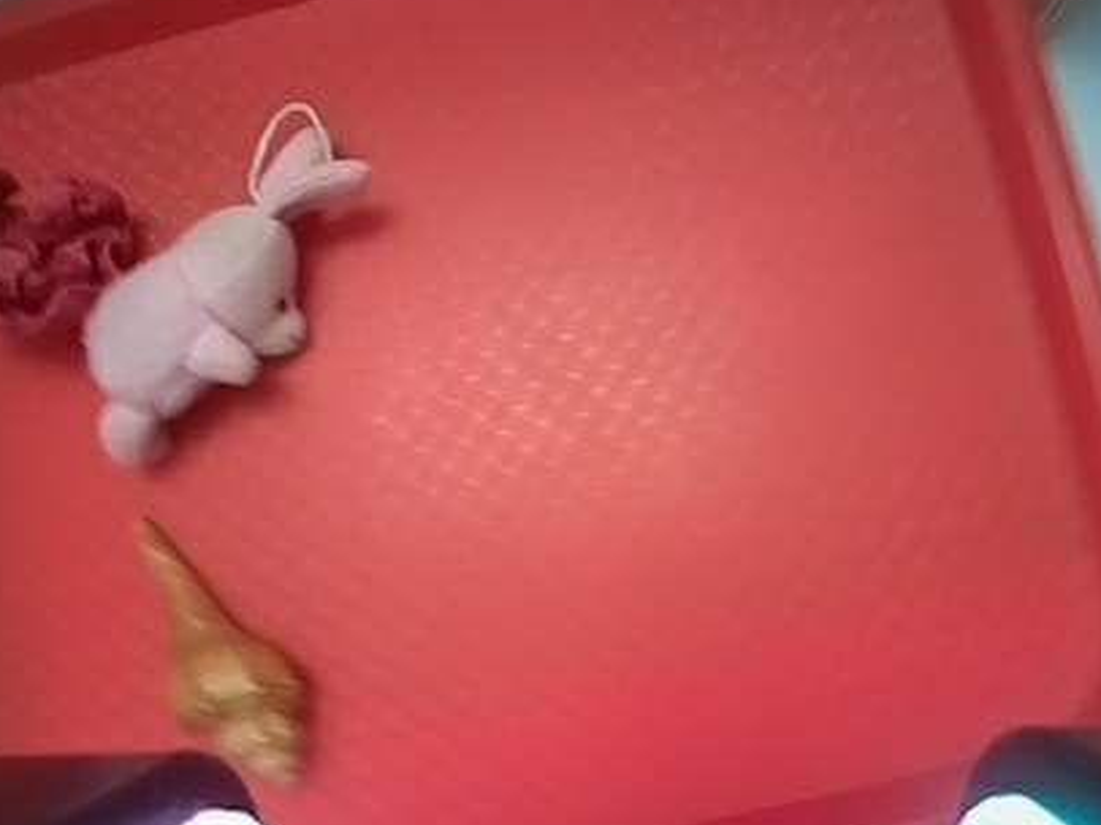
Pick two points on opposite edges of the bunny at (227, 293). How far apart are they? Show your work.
Physical span ≈ 10.1 cm
Edges: (97, 430), (354, 161)
Apparent span = √((354 - 97)² + (430 - 161)²) = 372 px
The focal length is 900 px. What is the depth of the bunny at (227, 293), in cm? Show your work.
Distance = focal length × physical span / apparent span = 900 × 10.1 / 372 = 24.4 cm
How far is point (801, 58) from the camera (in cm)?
26.9
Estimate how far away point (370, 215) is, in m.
0.272
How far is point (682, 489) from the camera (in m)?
0.262
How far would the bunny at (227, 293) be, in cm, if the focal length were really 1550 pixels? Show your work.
Distance = focal length × physical span / apparent span = 1550 × 10.1 / 372 = 42.1 cm
